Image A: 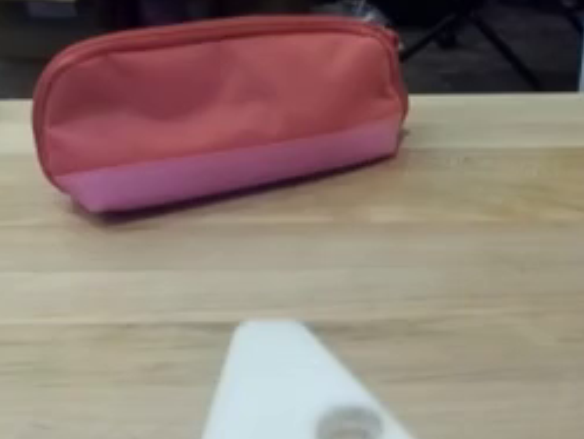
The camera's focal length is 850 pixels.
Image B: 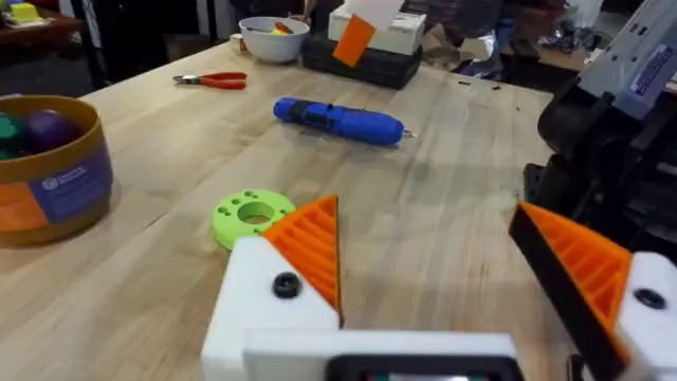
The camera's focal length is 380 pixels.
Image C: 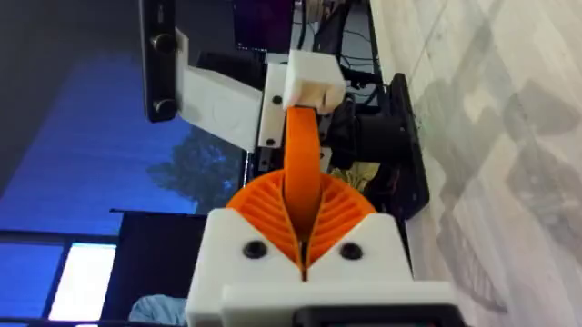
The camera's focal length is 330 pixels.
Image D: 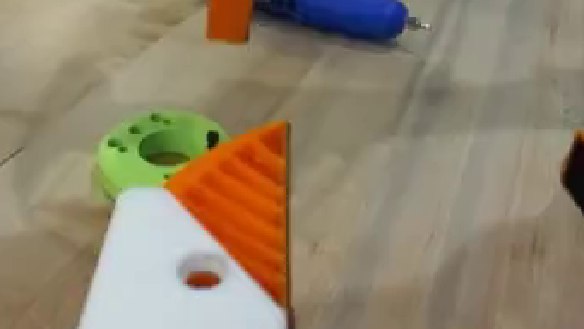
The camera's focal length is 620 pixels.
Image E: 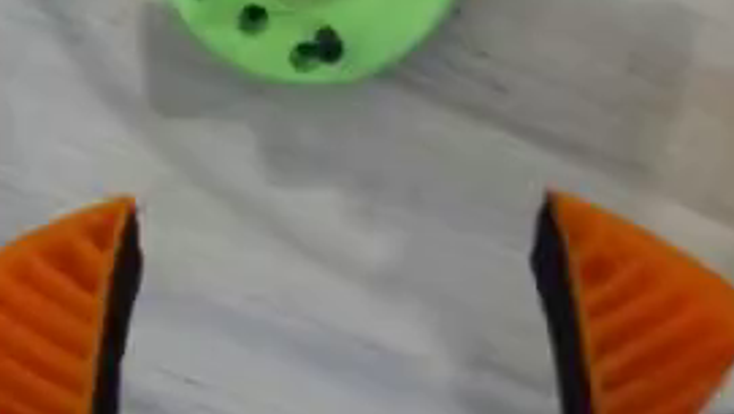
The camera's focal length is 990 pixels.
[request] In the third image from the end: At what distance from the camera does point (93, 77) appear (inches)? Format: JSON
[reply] {"estimate_in": 110.8}
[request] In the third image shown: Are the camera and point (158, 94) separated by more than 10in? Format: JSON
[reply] {"estimate": true}
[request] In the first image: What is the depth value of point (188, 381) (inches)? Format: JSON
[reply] {"estimate_in": 16.9}
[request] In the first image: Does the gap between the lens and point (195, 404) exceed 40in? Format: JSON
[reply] {"estimate": false}
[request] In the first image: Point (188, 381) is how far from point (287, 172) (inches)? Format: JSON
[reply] {"estimate_in": 7.2}
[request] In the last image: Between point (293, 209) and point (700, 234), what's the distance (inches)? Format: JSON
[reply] {"estimate_in": 5.6}
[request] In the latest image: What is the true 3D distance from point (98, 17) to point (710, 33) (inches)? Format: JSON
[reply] {"estimate_in": 7.6}
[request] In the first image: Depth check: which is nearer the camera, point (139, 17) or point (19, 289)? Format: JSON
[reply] {"estimate": "point (19, 289)"}
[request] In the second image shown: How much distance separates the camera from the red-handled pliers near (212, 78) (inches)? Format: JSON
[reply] {"estimate_in": 28.7}
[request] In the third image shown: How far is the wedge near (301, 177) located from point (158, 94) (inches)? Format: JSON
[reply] {"estimate_in": 8.4}
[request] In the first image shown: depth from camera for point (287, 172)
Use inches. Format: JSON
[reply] {"estimate_in": 22.4}
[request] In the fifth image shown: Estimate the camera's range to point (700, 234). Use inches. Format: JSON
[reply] {"estimate_in": 13.9}
